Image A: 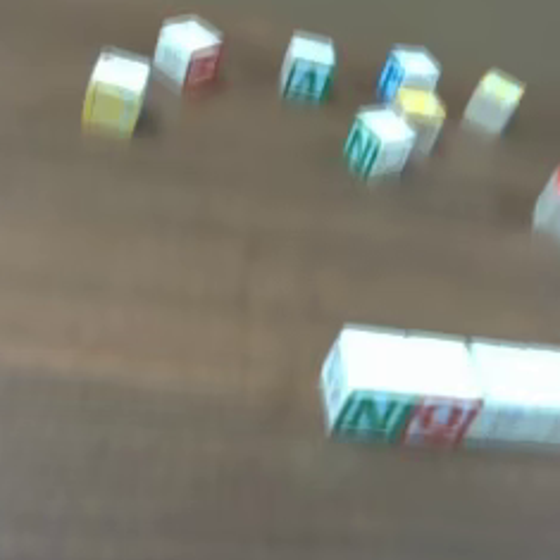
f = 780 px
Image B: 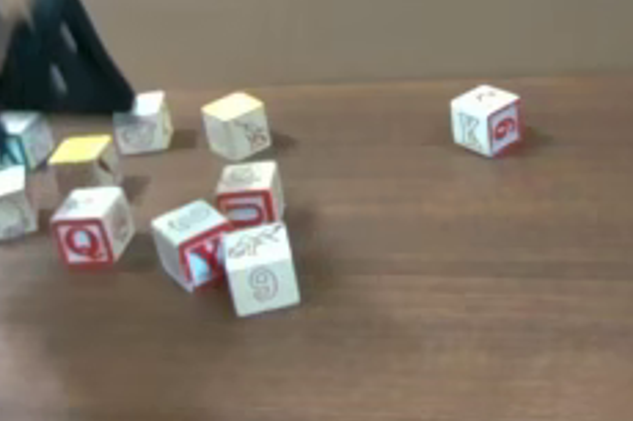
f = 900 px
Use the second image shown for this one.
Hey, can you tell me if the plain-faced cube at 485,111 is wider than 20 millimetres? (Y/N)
Y
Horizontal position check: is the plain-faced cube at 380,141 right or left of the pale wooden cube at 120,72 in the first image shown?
right
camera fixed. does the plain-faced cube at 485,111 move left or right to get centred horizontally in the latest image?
left
